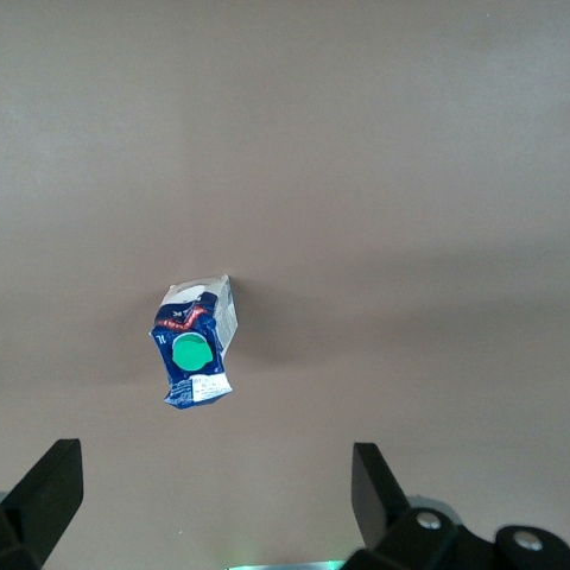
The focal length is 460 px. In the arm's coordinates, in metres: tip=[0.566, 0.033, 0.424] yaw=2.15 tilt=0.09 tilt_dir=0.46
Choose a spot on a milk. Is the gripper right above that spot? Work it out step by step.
Milk: pixel (194, 344)
Where the gripper would land: (244, 263)
Gap right in the image ≈ -0.040 m
Gap up in the image ≈ -0.039 m
Image right, in the arm's axes = (cos(yaw), sin(yaw)) = (cos(2.15), sin(2.15)) = (-0.547, 0.837)
Image up, in the arm's axes = (-sin(yaw), cos(yaw)) = (-0.837, -0.547)
Move = gap right · image right + gap up · image up = -0.040 · (-0.547, 0.837) + (-0.039) · (-0.837, -0.547) = (0.055, -0.012) m
New position = tip + move = (0.566, 0.033) + (0.055, -0.012) = (0.621, 0.021) m
Length of the move = √(0.055² + (-0.012)²) = 0.056 m
Lined up (within 0.02 m)? 0.056 ≥ 0.02, so no
